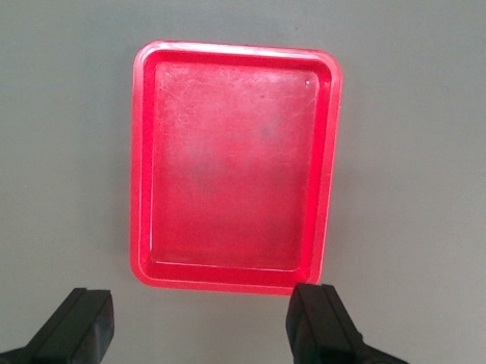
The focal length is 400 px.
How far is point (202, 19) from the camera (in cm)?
52.1
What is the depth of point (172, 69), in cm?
53.2
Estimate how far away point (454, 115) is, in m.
0.536
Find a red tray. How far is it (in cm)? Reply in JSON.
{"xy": [234, 123], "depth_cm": 54.4}
